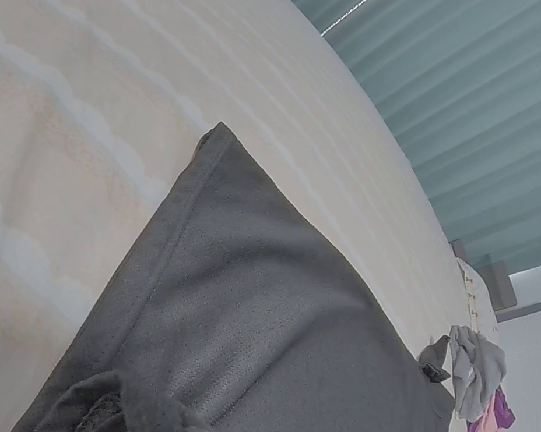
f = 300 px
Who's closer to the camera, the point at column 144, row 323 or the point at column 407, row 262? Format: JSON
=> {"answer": "point at column 144, row 323"}
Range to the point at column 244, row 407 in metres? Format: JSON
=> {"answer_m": 0.133}
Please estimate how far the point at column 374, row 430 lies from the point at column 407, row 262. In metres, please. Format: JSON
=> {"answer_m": 0.349}
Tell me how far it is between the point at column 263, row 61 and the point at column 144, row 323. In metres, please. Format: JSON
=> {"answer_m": 0.380}
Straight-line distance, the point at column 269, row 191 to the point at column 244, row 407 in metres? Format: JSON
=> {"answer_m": 0.148}
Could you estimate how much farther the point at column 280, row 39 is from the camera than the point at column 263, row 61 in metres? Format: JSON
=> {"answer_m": 0.148}
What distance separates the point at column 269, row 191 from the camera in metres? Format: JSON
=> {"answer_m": 0.229}
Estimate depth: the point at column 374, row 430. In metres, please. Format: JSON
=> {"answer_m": 0.227}
